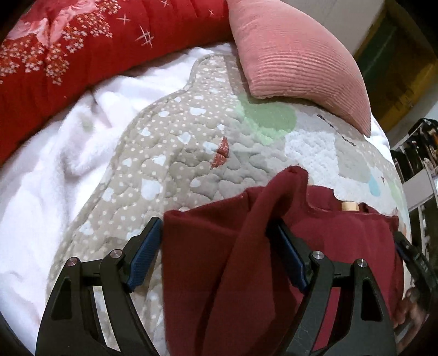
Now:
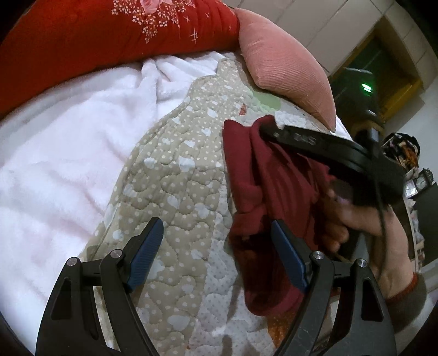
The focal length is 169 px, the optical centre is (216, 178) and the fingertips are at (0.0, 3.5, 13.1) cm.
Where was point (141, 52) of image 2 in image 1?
[63, 96]
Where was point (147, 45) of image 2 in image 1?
[63, 86]
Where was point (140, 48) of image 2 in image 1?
[57, 94]
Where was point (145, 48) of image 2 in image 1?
[64, 90]
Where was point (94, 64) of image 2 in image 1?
[12, 144]
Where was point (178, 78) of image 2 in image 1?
[113, 120]
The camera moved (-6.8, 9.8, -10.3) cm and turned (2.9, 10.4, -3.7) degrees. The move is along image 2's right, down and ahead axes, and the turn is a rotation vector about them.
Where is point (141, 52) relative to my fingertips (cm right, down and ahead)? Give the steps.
In image 1: (63, 96)
Lens distortion: too large to triangulate
Depth ≈ 18.6 cm
Right of the camera ≈ -11.3 cm
Down from the camera ≈ -19.4 cm
Offset = (right, down, depth) − fingertips = (-11.3, -19.4, 18.6) − (0.0, 3.5, 13.1) = (-11.3, -22.9, 5.5) cm
Between the fingers? no
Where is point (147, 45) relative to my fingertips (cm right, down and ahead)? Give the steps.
In image 1: (63, 86)
Lens distortion: too large to triangulate
Depth ≈ 18.1 cm
Right of the camera ≈ -10.4 cm
Down from the camera ≈ -20.3 cm
Offset = (right, down, depth) − fingertips = (-10.4, -20.3, 18.1) − (0.0, 3.5, 13.1) = (-10.4, -23.8, 5.0) cm
Between the fingers? no
